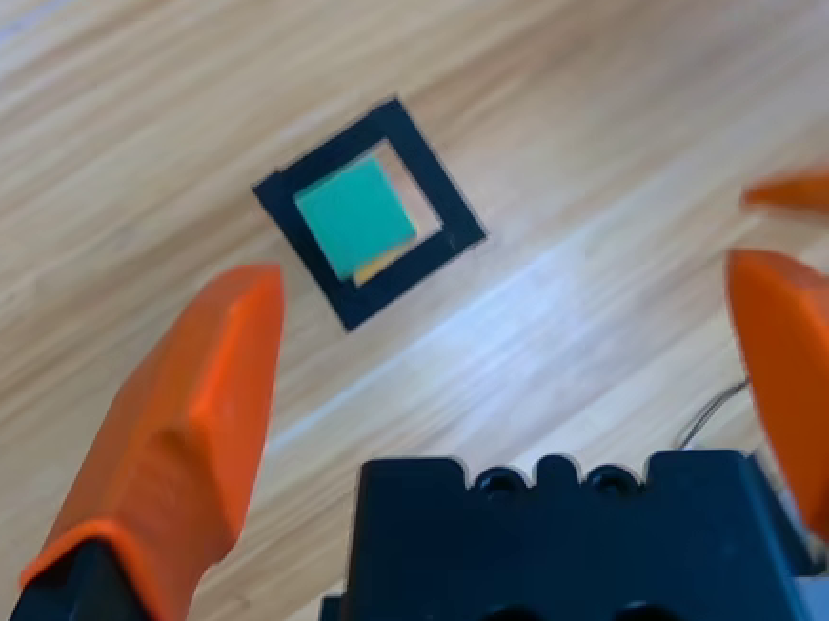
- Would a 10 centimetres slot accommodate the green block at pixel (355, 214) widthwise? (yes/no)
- yes
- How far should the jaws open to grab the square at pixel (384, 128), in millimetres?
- 100 millimetres
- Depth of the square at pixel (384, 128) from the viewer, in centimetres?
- 44.9 centimetres
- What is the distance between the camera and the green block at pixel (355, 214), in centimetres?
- 43.2 centimetres
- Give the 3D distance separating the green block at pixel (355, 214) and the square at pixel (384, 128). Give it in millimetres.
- 57 millimetres
